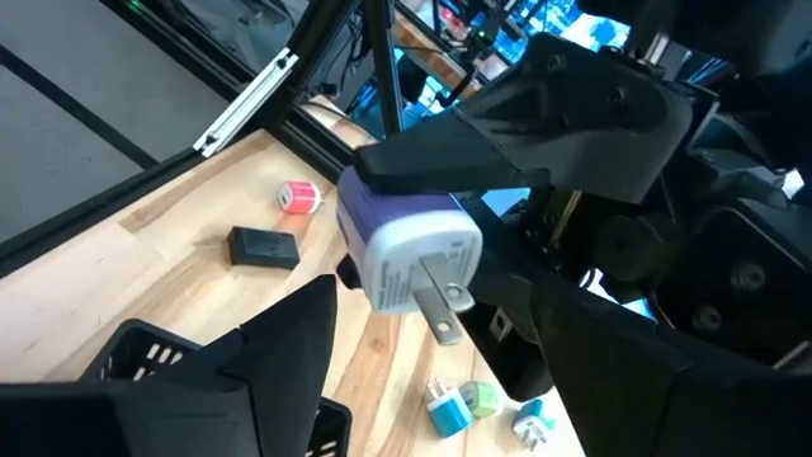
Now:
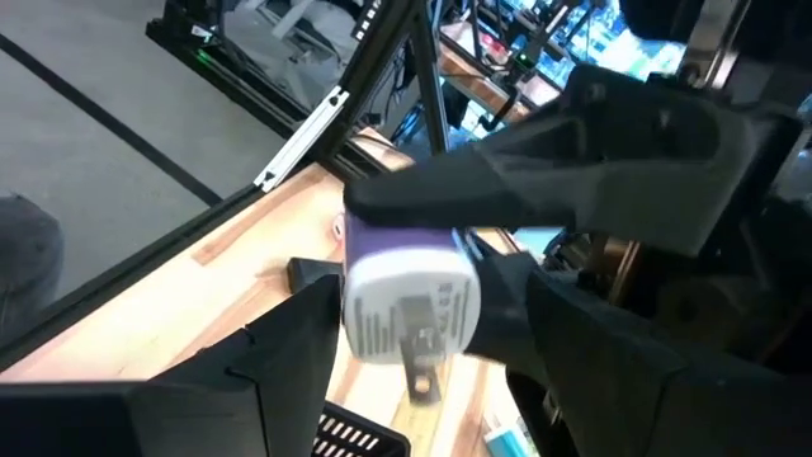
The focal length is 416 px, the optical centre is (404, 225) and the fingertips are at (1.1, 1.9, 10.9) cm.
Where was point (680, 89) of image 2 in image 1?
[627, 64]
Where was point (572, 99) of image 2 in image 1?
[534, 65]
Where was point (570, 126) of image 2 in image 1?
[532, 91]
